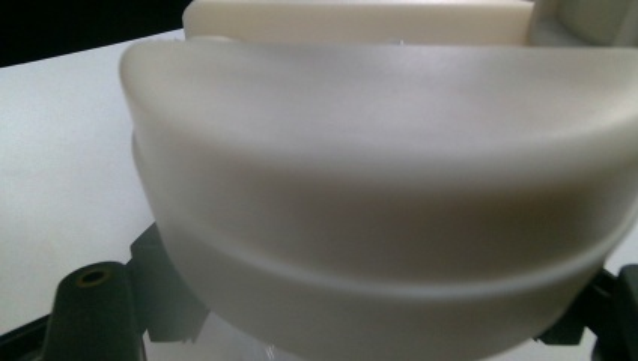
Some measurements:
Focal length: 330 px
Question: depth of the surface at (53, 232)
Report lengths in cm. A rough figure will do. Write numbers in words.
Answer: seventeen centimetres

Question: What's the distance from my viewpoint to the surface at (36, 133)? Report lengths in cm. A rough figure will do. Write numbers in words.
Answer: twenty-three centimetres

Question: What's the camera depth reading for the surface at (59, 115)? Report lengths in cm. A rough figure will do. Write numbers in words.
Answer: twenty-six centimetres

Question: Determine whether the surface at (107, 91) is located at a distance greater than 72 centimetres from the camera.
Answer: no

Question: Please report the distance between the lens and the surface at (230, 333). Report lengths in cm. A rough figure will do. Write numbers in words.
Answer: thirteen centimetres

